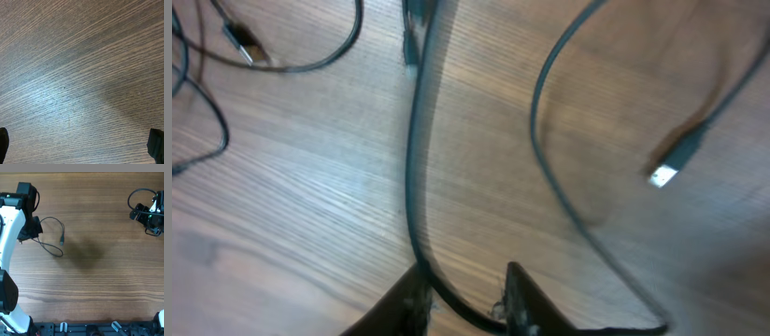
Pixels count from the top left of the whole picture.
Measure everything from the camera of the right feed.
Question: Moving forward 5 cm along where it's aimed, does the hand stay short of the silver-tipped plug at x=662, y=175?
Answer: Yes

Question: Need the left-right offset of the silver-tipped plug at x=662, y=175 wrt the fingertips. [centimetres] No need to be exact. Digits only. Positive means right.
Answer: 13

